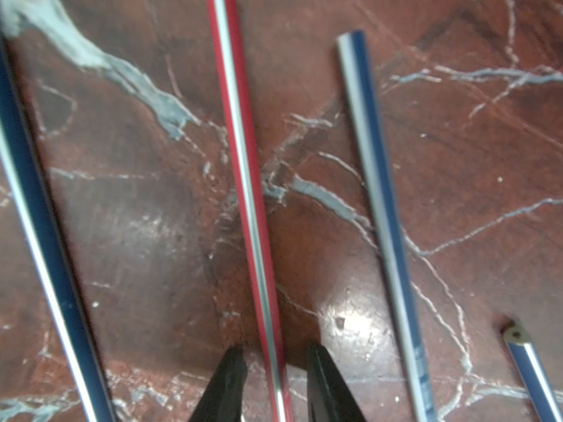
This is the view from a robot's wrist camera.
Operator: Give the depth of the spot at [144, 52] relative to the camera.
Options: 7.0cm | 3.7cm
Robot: 7.0cm
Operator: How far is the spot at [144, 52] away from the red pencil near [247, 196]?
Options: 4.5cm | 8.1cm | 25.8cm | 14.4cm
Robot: 4.5cm
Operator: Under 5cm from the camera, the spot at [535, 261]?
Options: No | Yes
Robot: No
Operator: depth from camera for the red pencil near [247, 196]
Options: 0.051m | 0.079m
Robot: 0.079m
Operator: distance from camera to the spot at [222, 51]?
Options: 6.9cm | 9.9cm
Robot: 6.9cm
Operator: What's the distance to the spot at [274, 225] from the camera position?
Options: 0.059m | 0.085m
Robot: 0.085m
